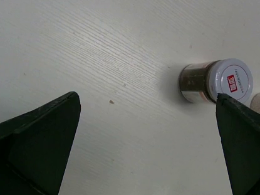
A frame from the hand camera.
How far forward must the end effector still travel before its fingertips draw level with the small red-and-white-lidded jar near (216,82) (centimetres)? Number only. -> 9.7
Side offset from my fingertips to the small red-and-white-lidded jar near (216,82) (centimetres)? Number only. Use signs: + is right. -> 7.9
